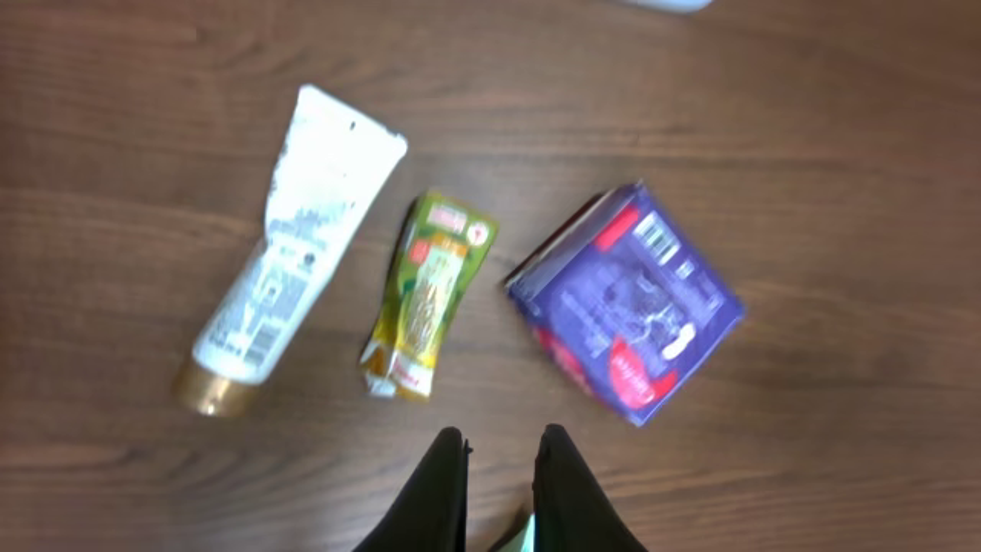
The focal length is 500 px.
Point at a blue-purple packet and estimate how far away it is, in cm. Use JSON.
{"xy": [629, 307], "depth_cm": 33.8}
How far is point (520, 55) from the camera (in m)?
0.376
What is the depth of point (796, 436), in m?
0.442
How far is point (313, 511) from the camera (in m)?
0.356
